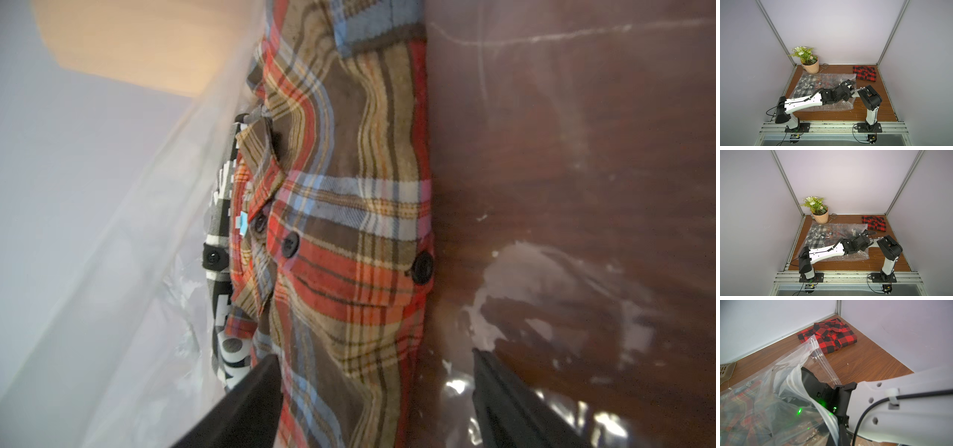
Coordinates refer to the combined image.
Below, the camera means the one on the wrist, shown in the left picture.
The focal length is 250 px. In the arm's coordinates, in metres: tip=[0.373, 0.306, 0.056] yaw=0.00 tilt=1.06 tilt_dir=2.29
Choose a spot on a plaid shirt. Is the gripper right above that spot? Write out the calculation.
Plaid shirt: pixel (349, 231)
Going straight down, the gripper lands at: (370, 369)
Gap right in the picture ≈ 0.006 m (measured in the arm's xy plane; from this camera angle, the point appears left of the landing spot)
Gap up in the picture ≈ 0.046 m
Picture right, in the arm's axes = (cos(yaw), sin(yaw)) = (cos(0.00), sin(0.00)) = (1.000, 0.000)
Picture up, in the arm's axes = (-sin(yaw), cos(yaw)) = (0.000, 1.000)
Move = gap right × picture right + gap up × picture up = 0.006 × (1.000, 0.000) + 0.046 × (0.000, 1.000) = (0.006, 0.046) m
Goal = tip + move = (0.373, 0.306) + (0.006, 0.046) = (0.379, 0.352) m
Length of the move = √(0.006² + 0.046²) = 0.046 m
Lined up (within 0.02 m)? 0.046 ≥ 0.02, so no
